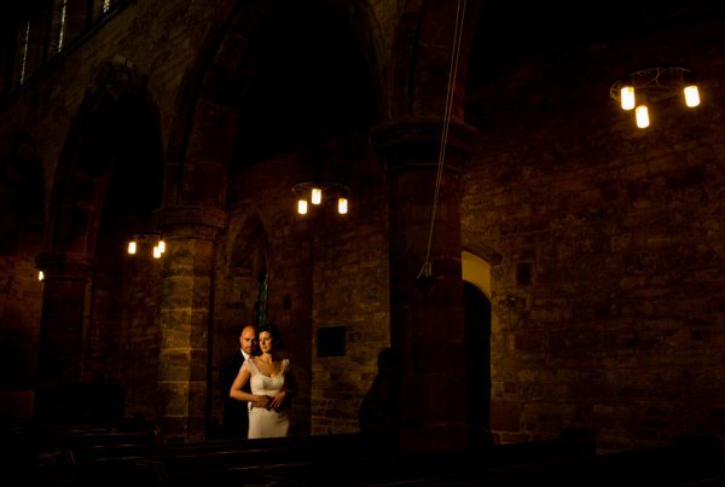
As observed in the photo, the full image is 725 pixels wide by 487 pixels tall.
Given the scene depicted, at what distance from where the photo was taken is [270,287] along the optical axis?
38.7 ft

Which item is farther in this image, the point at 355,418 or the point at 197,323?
the point at 355,418

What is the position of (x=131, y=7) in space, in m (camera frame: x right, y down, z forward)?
(-3.84, -3.91, 10.60)

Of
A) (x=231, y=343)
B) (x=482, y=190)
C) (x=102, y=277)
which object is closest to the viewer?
(x=482, y=190)

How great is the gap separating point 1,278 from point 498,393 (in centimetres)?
1253

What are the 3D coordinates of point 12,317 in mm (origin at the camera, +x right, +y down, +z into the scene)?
(-8349, 1759, 15250)

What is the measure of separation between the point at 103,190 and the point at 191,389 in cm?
531

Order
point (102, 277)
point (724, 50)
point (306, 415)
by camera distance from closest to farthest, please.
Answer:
point (724, 50), point (306, 415), point (102, 277)

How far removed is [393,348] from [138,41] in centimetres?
746

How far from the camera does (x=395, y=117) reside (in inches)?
209

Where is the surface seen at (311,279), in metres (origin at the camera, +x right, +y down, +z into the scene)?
(-0.88, 0.62, 10.98)

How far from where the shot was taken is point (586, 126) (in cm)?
769

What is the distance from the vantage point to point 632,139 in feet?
23.8

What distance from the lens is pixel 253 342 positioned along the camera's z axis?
6.22m

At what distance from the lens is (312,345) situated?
35.3 feet

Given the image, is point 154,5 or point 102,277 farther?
point 102,277

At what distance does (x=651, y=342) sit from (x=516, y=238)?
6.79 feet

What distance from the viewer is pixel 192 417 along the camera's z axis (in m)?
7.50

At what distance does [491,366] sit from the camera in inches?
321

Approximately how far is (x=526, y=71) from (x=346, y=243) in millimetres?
3933

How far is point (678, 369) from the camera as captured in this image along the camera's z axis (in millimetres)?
6551

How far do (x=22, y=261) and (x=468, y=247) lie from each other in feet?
39.0

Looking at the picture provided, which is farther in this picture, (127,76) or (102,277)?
(102,277)
